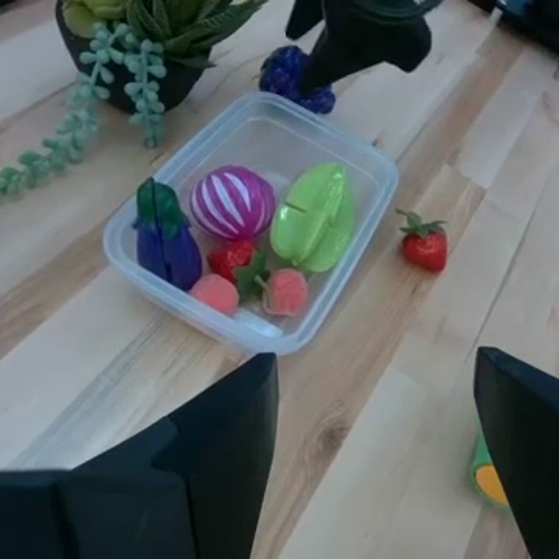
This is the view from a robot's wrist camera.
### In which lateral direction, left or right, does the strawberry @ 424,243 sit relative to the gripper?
It's right for the strawberry @ 424,243.

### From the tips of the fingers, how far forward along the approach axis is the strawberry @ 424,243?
That'd be 24.4 cm.

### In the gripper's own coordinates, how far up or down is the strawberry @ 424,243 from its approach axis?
The up/down offset of the strawberry @ 424,243 from the tool axis, in gripper coordinates, is 3.7 cm down.

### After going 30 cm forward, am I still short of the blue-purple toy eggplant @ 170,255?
no

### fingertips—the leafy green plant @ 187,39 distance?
28.8 cm away.

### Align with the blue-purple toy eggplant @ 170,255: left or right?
Left, no doubt.

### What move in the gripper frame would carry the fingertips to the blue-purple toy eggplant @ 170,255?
Move 9.4 cm left, 2.1 cm down and 15.7 cm forward.

